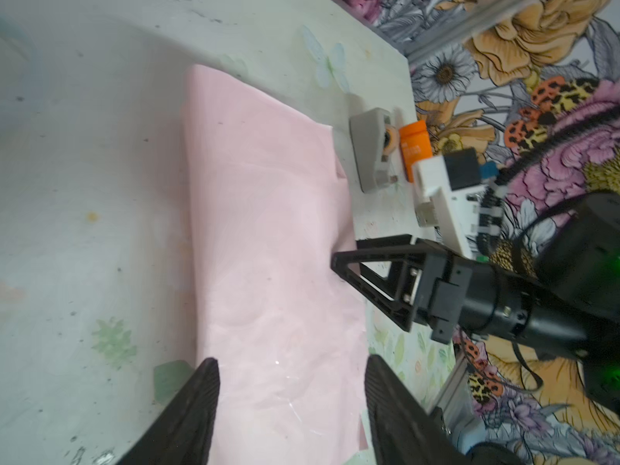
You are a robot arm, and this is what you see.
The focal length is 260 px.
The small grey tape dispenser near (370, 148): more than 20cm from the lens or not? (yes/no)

yes

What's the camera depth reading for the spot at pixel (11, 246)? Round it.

14cm

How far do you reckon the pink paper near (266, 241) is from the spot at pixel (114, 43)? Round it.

19cm

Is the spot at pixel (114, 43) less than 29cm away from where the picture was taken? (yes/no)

yes

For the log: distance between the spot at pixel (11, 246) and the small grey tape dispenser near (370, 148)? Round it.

40cm

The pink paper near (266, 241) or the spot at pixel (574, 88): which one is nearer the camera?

the pink paper near (266, 241)

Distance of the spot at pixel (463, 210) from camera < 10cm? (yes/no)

no

